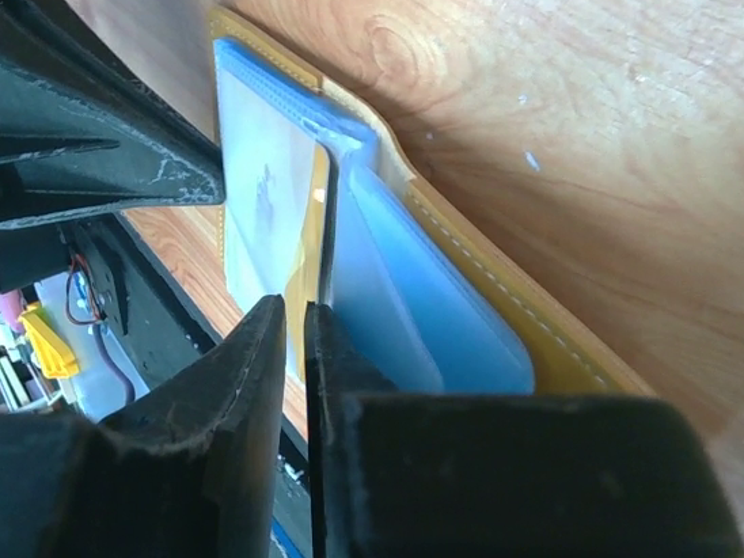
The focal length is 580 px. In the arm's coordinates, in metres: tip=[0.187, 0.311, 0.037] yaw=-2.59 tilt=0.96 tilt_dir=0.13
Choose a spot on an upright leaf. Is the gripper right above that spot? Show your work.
Upright leaf: at (368, 264)
Where the gripper would land: (363, 277)
Gap right in the picture ≈ 0.021 m
Gap up in the picture ≈ 0.022 m
Picture right, in the arm's axes = (cos(yaw), sin(yaw)) = (cos(-2.59), sin(-2.59)) = (-0.852, -0.524)
Picture up, in the arm's axes = (-sin(yaw), cos(yaw)) = (0.524, -0.852)
Move = gap right × picture right + gap up × picture up = 0.021 × (-0.852, -0.524) + 0.022 × (0.524, -0.852) = (-0.006, -0.030) m
Target = tip + move = (0.187, 0.311) + (-0.006, -0.030) = (0.181, 0.281) m
Distance to move = √((-0.006)² + (-0.030)²) = 0.031 m
Lined up (within 0.02 m)? 0.031 ≥ 0.02, so no
